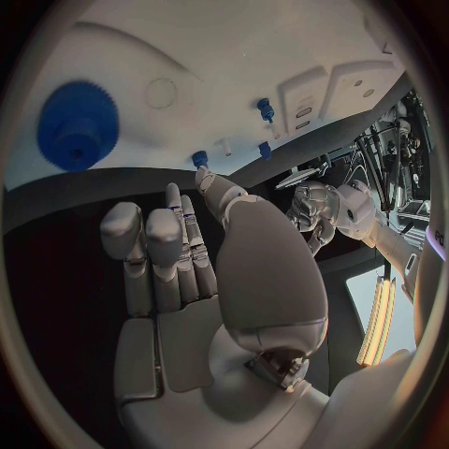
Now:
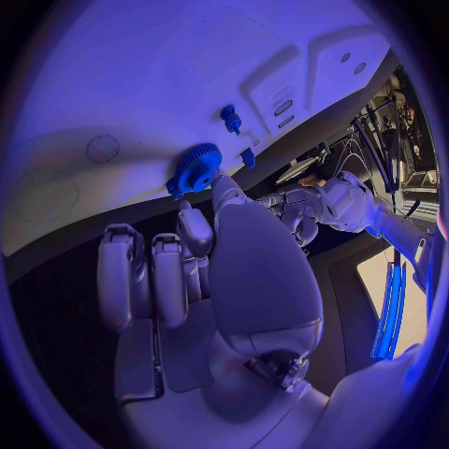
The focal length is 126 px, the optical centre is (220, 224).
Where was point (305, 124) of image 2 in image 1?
[315, 132]
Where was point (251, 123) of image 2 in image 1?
[275, 119]
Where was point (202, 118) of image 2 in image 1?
[244, 102]
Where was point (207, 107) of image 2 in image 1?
[251, 94]
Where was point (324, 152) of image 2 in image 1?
[325, 164]
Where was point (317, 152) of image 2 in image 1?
[319, 164]
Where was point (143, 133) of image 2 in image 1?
[198, 96]
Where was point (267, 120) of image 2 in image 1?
[289, 119]
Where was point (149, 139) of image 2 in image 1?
[199, 104]
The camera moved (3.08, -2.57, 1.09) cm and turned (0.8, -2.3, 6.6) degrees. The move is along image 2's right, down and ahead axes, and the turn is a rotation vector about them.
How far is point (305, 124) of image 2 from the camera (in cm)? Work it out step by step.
Match in image 1: (315, 132)
Lens distortion: too large to triangulate
Estimated depth ≈ 18.6 cm
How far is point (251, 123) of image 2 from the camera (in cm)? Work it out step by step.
Match in image 1: (275, 119)
Lens distortion: too large to triangulate
Estimated depth ≈ 12.5 cm
